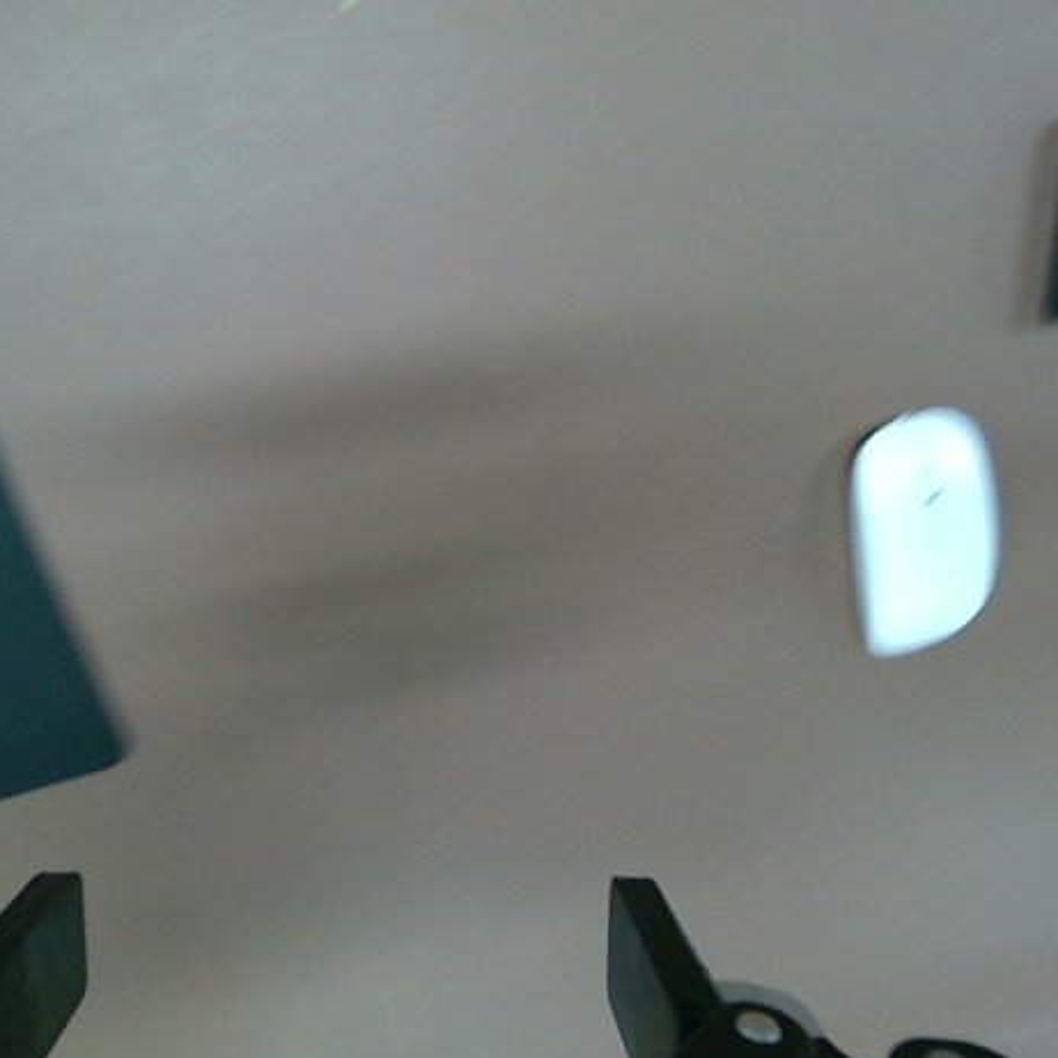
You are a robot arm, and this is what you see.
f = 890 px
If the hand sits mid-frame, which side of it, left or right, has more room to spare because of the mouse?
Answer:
left
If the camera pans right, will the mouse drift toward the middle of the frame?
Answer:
yes
